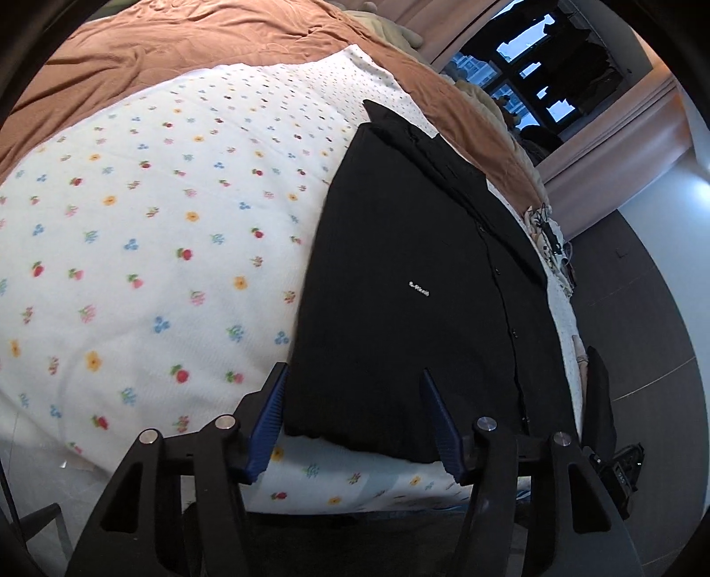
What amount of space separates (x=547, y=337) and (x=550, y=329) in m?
0.055

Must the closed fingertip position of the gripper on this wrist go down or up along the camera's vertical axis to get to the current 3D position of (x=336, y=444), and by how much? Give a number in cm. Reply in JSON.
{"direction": "down", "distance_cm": 3.2}

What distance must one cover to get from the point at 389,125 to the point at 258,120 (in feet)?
0.823

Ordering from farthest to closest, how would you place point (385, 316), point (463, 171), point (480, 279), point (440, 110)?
point (440, 110) → point (463, 171) → point (480, 279) → point (385, 316)

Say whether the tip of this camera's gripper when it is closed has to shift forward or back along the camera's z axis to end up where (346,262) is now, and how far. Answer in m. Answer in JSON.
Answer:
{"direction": "forward", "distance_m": 0.032}

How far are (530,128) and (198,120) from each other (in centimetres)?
253.6

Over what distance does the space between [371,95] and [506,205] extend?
55.6cm

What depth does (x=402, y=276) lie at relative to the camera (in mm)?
191

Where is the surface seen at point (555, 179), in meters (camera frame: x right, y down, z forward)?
(1.387, -0.819, 1.347)

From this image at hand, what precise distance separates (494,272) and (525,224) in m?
0.803

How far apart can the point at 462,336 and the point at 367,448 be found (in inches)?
4.86

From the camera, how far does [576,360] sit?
58.3 cm

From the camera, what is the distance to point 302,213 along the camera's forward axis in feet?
0.590

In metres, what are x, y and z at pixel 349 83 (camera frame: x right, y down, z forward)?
(-0.008, -0.492, 0.478)

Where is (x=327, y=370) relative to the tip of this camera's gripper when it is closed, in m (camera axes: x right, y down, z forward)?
(-0.011, -0.003, -0.011)

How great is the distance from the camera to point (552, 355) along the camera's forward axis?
353mm

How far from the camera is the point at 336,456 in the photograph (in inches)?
4.52

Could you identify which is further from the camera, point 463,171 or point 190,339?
point 463,171

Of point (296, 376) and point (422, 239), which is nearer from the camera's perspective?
point (296, 376)

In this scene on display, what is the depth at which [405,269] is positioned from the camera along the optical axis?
7.80 inches

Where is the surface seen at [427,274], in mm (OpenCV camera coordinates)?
(60, -20, 215)

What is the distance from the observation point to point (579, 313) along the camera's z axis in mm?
1425

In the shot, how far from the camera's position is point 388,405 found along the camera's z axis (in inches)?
5.11

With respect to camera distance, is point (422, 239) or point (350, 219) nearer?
point (350, 219)

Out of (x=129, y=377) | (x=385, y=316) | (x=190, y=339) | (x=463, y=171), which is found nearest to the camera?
(x=129, y=377)

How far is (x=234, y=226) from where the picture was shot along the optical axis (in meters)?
0.139

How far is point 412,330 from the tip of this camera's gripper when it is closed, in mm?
55
